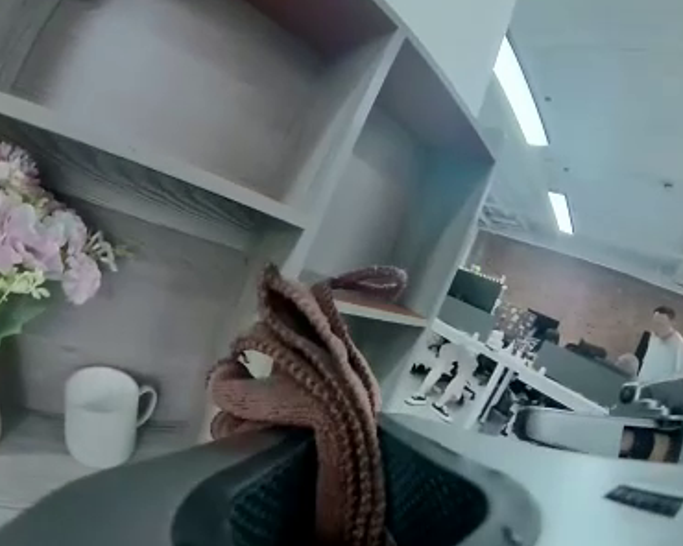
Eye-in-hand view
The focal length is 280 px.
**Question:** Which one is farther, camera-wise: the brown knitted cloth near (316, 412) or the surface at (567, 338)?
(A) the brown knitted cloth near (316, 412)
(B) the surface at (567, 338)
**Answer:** (B) the surface at (567, 338)

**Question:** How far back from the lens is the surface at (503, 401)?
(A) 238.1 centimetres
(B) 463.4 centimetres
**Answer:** (A) 238.1 centimetres

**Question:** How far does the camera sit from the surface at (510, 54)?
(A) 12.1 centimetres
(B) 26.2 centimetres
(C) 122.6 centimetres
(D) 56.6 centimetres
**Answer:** (C) 122.6 centimetres

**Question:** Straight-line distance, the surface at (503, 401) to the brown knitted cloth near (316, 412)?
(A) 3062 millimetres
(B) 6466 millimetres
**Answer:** (A) 3062 millimetres

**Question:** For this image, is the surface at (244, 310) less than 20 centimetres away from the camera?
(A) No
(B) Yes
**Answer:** (A) No

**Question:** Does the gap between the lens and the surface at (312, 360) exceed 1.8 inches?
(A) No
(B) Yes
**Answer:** (B) Yes

